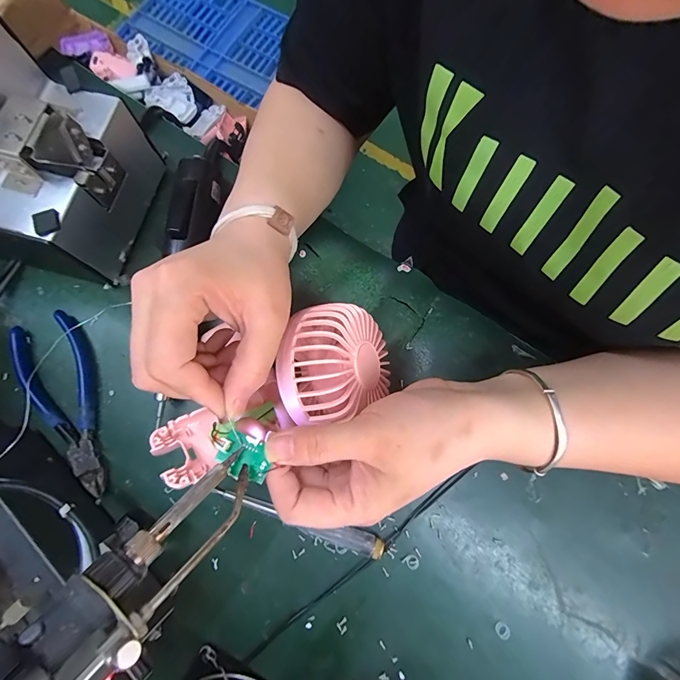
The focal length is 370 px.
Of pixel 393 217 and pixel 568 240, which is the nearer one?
pixel 568 240

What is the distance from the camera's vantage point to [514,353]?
30.8cm

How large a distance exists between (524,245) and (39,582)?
1.174ft

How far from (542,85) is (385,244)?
0.951 m

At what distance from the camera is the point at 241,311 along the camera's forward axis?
198 millimetres

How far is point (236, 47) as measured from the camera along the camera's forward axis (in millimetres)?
793

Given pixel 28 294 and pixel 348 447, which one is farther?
pixel 28 294

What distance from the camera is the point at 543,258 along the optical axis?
0.791 ft

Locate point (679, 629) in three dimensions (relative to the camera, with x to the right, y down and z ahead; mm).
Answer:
(245, 209, 264)

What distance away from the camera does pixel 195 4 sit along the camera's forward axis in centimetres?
81.7

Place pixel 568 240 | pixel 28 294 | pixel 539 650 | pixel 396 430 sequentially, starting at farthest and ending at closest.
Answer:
1. pixel 28 294
2. pixel 539 650
3. pixel 568 240
4. pixel 396 430

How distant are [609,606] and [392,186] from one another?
1132mm

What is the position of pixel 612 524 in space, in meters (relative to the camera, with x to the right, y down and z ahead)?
(0.208, 0.141, 0.278)

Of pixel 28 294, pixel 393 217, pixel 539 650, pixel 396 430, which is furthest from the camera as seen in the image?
pixel 393 217

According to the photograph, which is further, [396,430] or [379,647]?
[379,647]

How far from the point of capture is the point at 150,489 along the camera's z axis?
286 millimetres

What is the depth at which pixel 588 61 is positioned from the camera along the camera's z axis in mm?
179

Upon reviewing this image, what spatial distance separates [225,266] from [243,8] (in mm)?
944

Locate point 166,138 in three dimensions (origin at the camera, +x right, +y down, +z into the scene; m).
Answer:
(-0.174, -0.201, 0.365)

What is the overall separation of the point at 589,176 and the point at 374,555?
0.278 m

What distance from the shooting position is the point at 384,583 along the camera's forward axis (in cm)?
26.9

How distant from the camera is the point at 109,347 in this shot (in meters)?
0.310

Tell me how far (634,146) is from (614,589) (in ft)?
0.973
